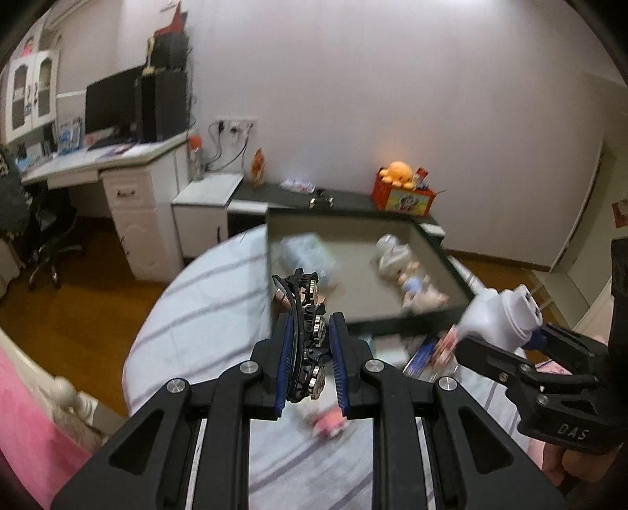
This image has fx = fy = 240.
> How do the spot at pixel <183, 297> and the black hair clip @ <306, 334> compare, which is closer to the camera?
the black hair clip @ <306, 334>
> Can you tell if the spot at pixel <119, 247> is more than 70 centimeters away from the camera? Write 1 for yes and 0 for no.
1
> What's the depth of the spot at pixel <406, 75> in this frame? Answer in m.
Approximately 1.001 meters.
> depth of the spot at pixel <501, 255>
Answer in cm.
The spot at pixel <501, 255> sits about 181.1 centimeters away.
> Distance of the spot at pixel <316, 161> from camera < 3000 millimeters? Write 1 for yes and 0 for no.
1
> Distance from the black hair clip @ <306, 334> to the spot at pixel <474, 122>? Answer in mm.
~1761 millimeters
